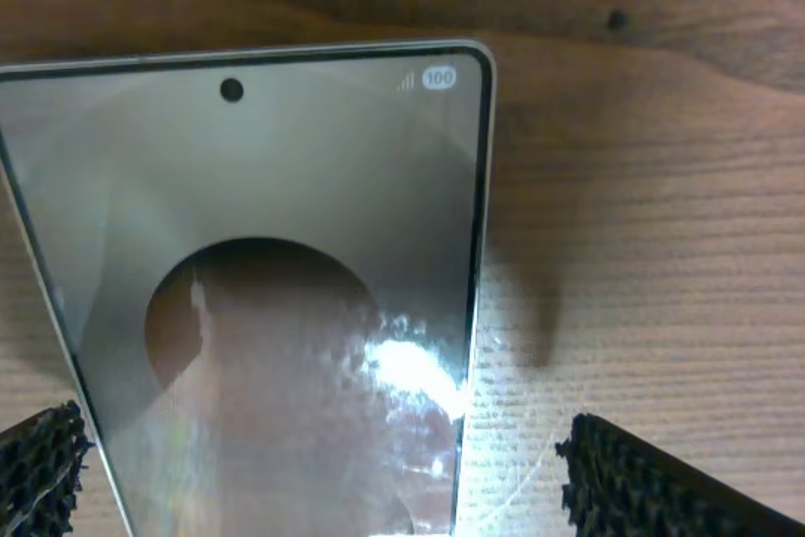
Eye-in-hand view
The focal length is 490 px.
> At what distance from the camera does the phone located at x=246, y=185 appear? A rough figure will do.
80 millimetres.
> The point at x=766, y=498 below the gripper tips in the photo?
Yes.
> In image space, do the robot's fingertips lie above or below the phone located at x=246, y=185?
In the photo, the robot's fingertips are below the phone located at x=246, y=185.
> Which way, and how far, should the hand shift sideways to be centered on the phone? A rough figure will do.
Close to 13 millimetres to the left.
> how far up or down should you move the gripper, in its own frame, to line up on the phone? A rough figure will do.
49 millimetres up relative to the gripper axis.
